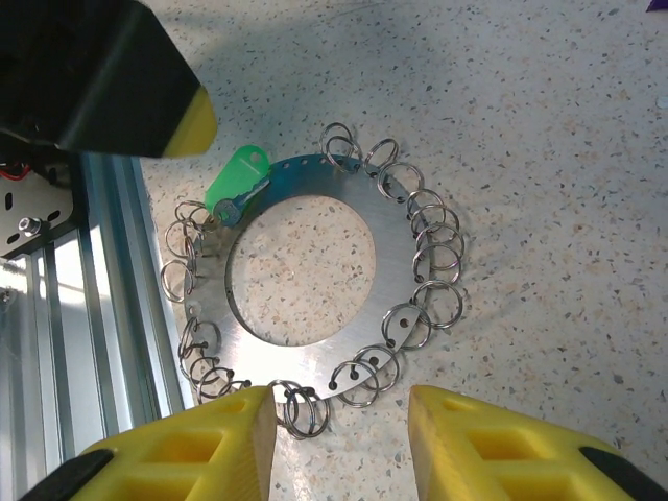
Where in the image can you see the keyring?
[313,350]

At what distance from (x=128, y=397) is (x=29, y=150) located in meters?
0.201

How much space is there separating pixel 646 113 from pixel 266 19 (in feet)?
0.822

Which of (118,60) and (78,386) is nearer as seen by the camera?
(118,60)

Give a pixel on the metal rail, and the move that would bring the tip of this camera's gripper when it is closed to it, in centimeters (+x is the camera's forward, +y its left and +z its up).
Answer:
(103, 313), offset (16.0, 14.6, -0.2)

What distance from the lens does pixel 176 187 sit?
26.9 centimetres

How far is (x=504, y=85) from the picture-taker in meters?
0.227

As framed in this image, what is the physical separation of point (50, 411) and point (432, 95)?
11.49 inches

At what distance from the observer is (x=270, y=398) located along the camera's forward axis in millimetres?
88

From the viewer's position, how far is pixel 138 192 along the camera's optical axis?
28.0 cm

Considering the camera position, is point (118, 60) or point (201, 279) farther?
point (201, 279)

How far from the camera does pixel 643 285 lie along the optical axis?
0.175m

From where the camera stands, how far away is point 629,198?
0.188 metres

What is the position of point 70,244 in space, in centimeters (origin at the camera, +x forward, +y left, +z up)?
(28.0, 18.3, 0.7)

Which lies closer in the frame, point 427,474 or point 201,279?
point 427,474

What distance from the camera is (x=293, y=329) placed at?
21.3 cm

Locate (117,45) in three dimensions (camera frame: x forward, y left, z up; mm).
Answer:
(143, 77, 74)

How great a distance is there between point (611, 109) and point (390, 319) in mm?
154

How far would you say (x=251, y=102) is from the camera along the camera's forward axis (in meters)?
0.276
